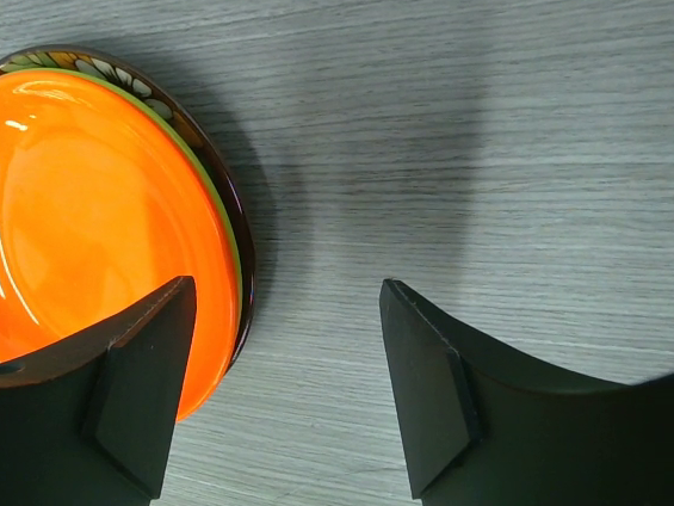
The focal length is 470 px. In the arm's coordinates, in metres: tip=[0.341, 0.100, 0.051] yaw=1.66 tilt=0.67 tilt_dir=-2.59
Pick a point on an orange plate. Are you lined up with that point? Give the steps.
Orange plate: at (68, 211)
Going straight down, the gripper lands at: (317, 254)
Error right in the image: about -0.103 m
Error up in the image: about 0.012 m
Image right, in the arm's axes = (cos(yaw), sin(yaw)) = (cos(1.66), sin(1.66)) = (-0.089, 0.996)
Image up, in the arm's axes = (-sin(yaw), cos(yaw)) = (-0.996, -0.089)
Move = error right * image right + error up * image up = -0.103 * (-0.089, 0.996) + 0.012 * (-0.996, -0.089) = (-0.003, -0.104) m
New position = tip + move = (0.341, 0.100) + (-0.003, -0.104) = (0.338, -0.004) m
Length of the move = sqrt((-0.003)^2 + (-0.104)^2) = 0.104 m
Lined up (within 0.02 m)? 0.104 >= 0.02, so no
